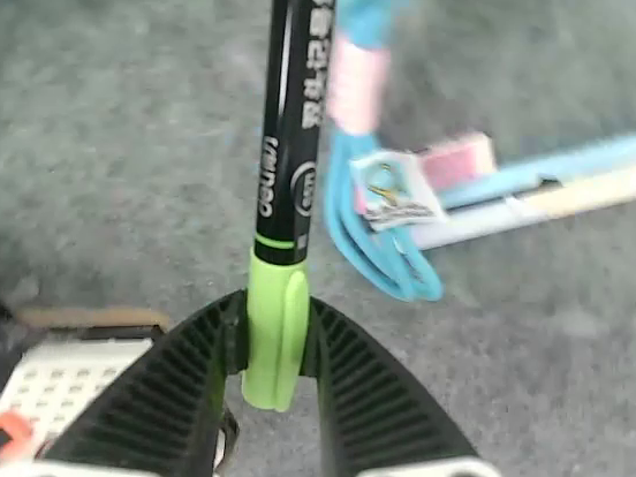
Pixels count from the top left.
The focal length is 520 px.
[request] I need to know which is nearer the camera, the blue pen near <575, 158> or the black pen near <295, 123>.
[reply] the black pen
[request] Is the spot at pixel <611, 316> more distant from the camera than 20 in?
[reply] no
[request] depth of the small tag near <388, 188>
[reply] 8.1 in
[request] Estimate the real-world distance between the black pen near <295, 123> and the pink eraser near <455, 158>.
[reply] 4.6 in
[request] Say whether the cream pen near <575, 192> is located less than 4 in from the camera that shot this.
[reply] no
[request] Estimate depth: the pink eraser near <455, 158>.
[reply] 8.1 in
[request] Would you say the spot at pixel <93, 232> lies more than 6.7 in from where the camera is?
[reply] yes
